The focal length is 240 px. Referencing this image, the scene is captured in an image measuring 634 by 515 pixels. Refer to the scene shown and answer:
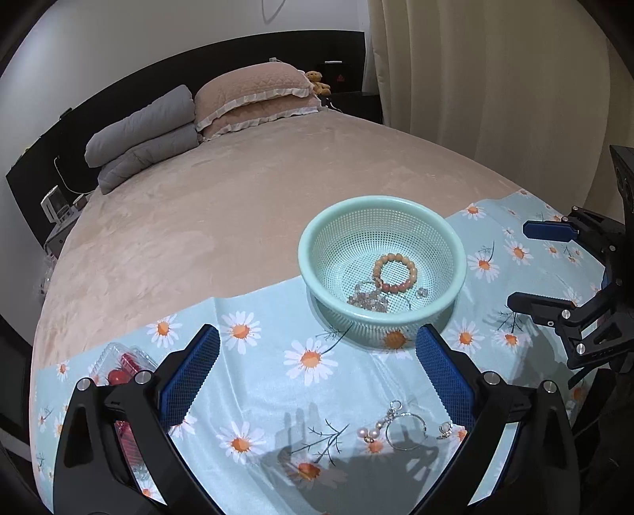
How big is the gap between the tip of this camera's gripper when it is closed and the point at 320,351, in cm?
16.3

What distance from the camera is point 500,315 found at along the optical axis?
0.892 ft

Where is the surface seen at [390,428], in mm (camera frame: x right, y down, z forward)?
(78, 179, 203)

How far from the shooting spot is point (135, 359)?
22.6 centimetres

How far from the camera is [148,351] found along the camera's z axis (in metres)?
0.276

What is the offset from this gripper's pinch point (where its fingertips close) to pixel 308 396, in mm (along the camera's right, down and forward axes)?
(-8, 117, 107)

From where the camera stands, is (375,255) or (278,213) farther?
(278,213)

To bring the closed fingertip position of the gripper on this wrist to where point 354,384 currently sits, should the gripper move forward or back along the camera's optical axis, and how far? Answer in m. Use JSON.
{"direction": "forward", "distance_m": 0.114}

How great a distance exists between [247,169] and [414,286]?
57.1 cm

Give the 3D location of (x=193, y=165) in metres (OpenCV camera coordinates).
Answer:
(-0.464, -0.352, 0.796)

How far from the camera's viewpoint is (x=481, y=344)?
0.823 feet

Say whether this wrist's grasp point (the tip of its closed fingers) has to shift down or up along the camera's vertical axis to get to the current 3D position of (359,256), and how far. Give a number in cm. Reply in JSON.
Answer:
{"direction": "up", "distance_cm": 3.7}

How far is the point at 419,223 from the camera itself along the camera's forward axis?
13.18 inches

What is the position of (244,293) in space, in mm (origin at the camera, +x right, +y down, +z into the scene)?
(-104, 52, 341)

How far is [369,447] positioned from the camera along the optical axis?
0.624 feet

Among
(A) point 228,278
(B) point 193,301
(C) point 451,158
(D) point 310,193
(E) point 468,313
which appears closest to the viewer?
(E) point 468,313

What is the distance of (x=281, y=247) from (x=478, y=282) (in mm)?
323

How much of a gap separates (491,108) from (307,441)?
53.11 inches

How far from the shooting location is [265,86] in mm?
1013

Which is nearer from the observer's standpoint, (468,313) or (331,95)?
(468,313)

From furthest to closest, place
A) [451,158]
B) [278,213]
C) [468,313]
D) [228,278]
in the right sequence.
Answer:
[451,158]
[278,213]
[228,278]
[468,313]

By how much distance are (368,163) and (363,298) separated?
43.5 cm

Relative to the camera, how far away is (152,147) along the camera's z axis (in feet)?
2.944

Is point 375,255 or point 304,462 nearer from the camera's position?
point 304,462

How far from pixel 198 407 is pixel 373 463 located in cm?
20.6

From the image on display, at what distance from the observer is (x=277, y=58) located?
120.3 cm

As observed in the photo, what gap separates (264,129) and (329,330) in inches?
40.81
